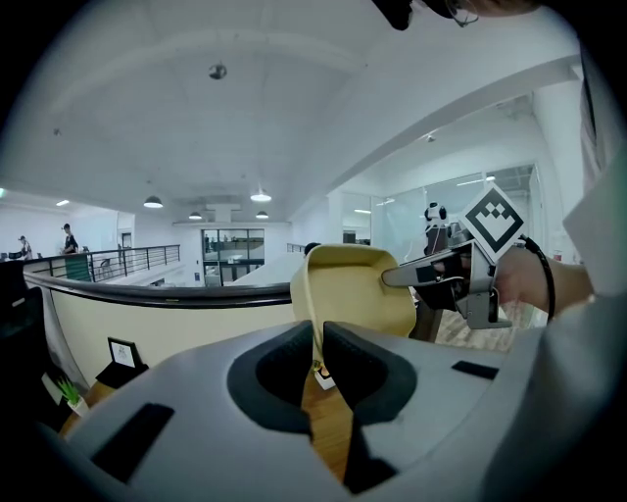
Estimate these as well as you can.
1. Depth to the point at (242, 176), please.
~13.2 feet.
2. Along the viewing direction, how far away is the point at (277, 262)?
~6.4 feet.
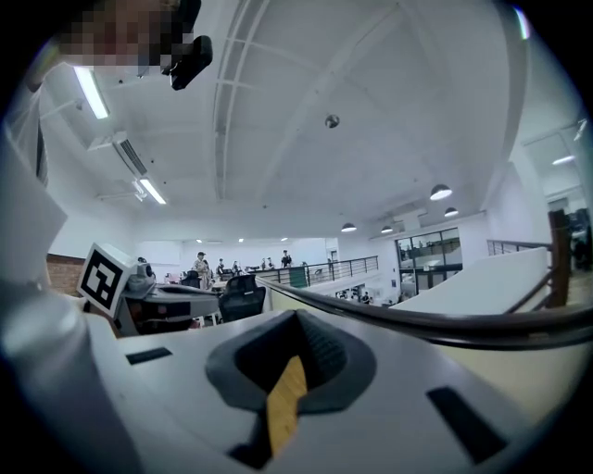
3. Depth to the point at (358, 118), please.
~6.2 feet.
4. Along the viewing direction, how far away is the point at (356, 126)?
~6.7 feet.
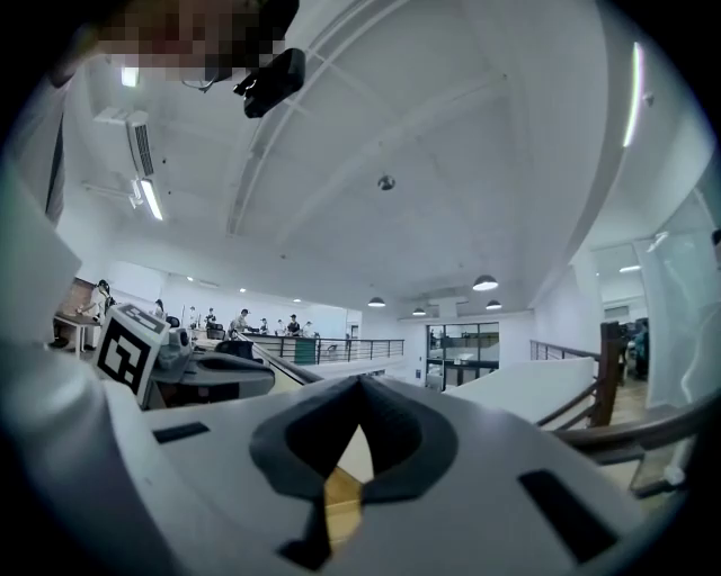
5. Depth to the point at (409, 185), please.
~7.8 feet.
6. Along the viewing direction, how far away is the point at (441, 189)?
~7.7 feet.
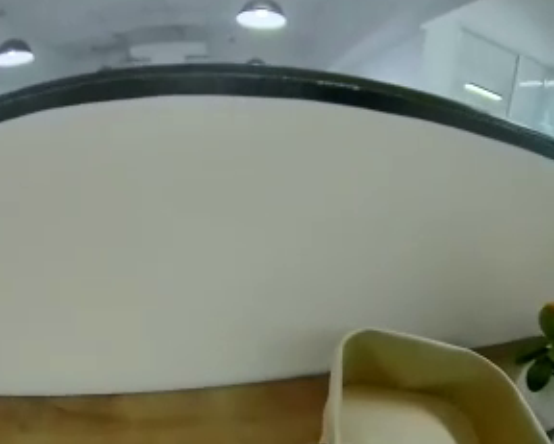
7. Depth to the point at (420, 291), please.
~0.9 feet.
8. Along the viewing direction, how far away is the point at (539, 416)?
~0.5 feet.
